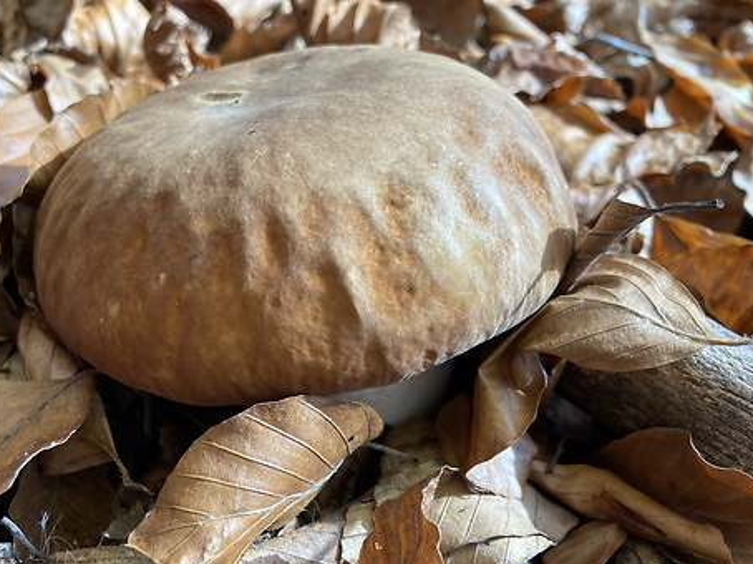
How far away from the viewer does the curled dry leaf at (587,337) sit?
Approx. 0.265 meters.

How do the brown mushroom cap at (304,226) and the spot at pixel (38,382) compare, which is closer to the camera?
The brown mushroom cap at (304,226).

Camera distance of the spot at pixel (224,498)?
Approx. 0.246 meters.

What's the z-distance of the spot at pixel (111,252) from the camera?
Approx. 0.254 meters.

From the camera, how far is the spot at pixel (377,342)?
Approx. 0.241 meters.

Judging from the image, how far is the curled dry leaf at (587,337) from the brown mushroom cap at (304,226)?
Approx. 0.077 meters.

